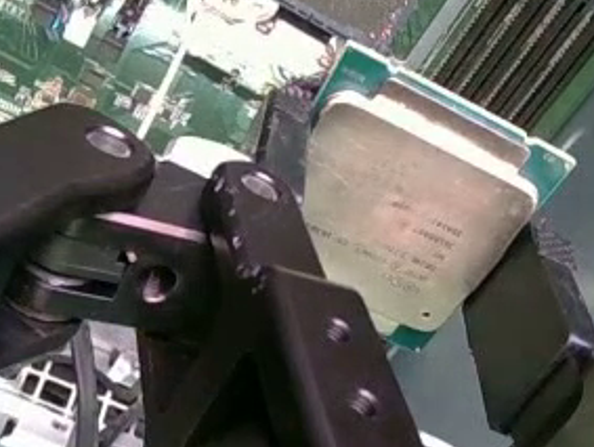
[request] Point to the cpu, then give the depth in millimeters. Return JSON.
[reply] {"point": [416, 210], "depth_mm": 148}
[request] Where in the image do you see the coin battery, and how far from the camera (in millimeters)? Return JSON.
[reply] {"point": null, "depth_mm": null}
